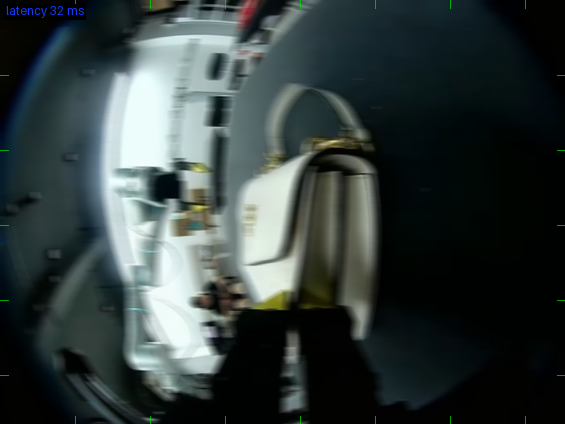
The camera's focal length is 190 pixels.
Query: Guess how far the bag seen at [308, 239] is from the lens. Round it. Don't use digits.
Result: four inches
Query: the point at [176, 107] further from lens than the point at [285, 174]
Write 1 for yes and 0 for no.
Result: 1
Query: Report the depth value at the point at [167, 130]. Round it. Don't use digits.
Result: eighty-five inches
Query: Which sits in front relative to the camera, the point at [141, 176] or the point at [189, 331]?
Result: the point at [141, 176]
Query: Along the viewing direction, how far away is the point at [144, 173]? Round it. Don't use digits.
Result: fifteen inches
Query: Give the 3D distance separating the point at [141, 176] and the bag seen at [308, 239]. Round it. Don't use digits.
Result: twenty-one inches
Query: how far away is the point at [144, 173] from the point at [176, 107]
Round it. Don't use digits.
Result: seventy-two inches
